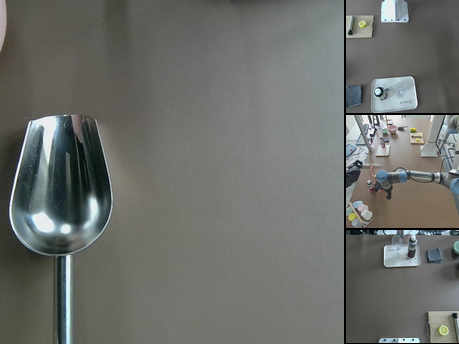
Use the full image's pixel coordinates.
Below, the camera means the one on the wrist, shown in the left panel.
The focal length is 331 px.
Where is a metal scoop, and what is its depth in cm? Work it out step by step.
Pixel: (61, 186)
Edges: (10, 221), (100, 234)
Size in the image = sqrt((100 - 10)^2 + (234 - 221)^2) = 91 px
Actual size ≈ 8.6 cm
Distance from the camera = focal length * actual size / size in the image = 331 * 8.6 / 91 = 31.3 cm
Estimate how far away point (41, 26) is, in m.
0.37
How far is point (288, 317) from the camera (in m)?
0.35
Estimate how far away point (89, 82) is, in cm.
36.5
